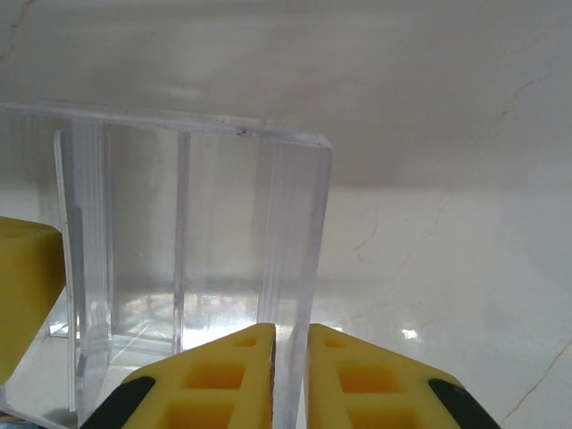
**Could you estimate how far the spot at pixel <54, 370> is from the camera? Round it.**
Approx. 0.17 m

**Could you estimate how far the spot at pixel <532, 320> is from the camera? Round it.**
Approx. 0.14 m

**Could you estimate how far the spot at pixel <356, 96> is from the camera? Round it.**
Approx. 0.13 m

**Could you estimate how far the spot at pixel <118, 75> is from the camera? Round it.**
Approx. 0.13 m

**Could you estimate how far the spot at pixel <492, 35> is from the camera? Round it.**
Approx. 0.12 m

